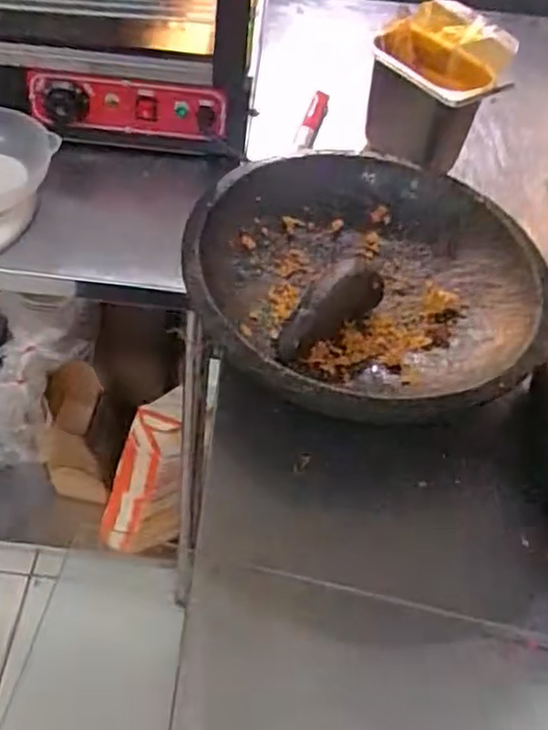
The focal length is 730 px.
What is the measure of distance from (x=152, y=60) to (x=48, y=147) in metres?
0.156

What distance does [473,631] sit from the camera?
579mm

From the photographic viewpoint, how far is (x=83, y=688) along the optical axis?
4.257 ft

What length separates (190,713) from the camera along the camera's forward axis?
50.3 cm

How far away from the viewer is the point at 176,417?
3.932ft

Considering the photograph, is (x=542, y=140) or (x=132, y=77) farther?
(x=542, y=140)

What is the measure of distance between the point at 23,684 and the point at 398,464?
0.948 metres

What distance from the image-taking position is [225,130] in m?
0.856

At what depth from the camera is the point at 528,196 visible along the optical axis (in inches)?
39.22

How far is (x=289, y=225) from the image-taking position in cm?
76.1

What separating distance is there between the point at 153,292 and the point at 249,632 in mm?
356

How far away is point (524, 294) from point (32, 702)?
3.529ft

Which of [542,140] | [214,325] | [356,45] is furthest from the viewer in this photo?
[356,45]

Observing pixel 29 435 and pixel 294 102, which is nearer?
pixel 29 435

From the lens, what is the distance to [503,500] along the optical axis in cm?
63.9

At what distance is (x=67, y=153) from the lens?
89.1cm

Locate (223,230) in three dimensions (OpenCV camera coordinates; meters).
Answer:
(-0.050, -0.135, 0.714)

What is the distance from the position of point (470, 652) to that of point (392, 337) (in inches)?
10.53

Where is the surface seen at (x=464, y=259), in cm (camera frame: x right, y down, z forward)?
(19.4, -11.0, 75.2)

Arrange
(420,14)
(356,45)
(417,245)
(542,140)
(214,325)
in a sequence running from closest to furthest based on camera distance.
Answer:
(214,325) → (417,245) → (420,14) → (542,140) → (356,45)

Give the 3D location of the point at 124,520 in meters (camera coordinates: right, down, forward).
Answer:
(-0.257, 0.263, 1.267)

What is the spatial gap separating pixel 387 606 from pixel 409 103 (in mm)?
567

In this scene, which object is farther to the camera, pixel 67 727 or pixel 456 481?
pixel 67 727
